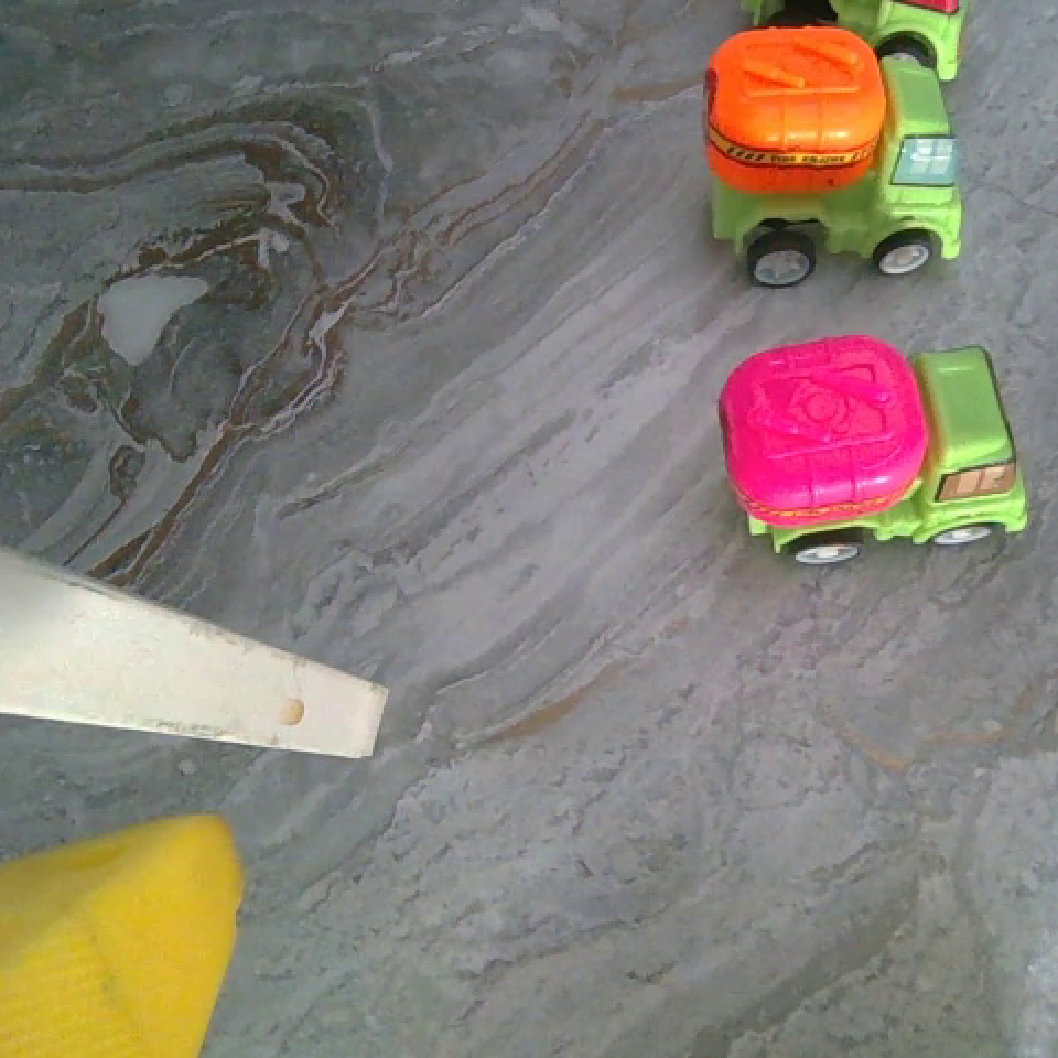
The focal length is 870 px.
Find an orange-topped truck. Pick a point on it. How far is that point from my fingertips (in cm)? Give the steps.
Where the fingertips would meet: at (662, 855), depth ~ 9.3 cm
Orange-topped truck: at (832, 144), depth ~ 14.0 cm
Ahead = object depth - fingertip depth = 14.0 - 9.3 = 4.7 cm
Right of the fingertips ~ 2.8 cm
Down from the fingertips ~ -9.8 cm
Straight-line distance = sqrt(ahead**2 + right**2 + down**2) = sqrt(4.7**2 + 2.8**2 + (-9.8)**2) = 11.2 cm
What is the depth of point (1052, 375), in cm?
16.1
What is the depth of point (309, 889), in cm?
13.6
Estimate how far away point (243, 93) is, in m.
0.18
